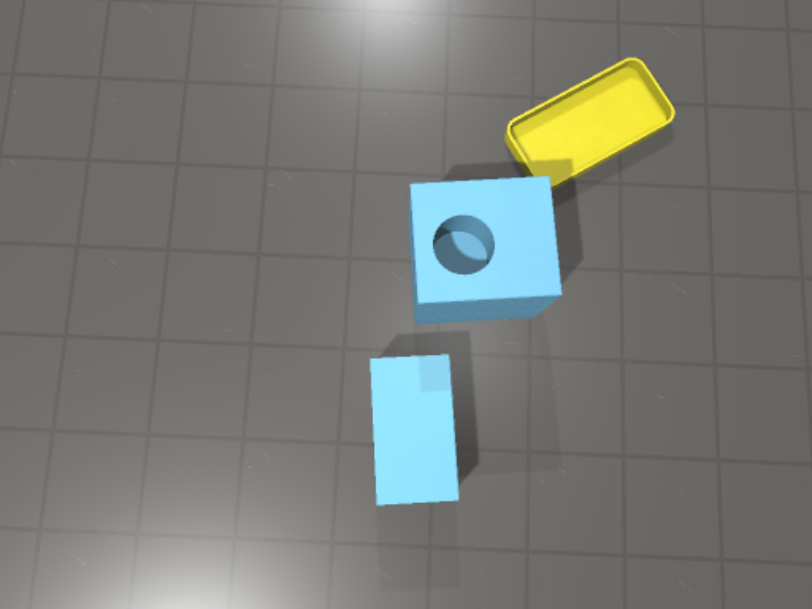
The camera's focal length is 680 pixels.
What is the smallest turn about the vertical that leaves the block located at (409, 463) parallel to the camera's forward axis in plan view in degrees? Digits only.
6

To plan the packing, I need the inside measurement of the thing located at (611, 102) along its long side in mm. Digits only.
85

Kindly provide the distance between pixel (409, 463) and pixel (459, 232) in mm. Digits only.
113

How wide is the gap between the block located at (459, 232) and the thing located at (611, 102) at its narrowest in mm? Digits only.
17

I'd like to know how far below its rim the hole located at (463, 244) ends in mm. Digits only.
27

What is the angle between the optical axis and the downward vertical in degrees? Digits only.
10

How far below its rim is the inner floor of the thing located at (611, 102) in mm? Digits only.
8

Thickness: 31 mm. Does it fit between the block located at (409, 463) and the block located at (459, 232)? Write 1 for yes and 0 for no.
0

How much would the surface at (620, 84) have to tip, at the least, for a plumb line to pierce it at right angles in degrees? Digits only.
0

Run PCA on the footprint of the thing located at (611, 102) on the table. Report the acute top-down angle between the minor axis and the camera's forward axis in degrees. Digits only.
29

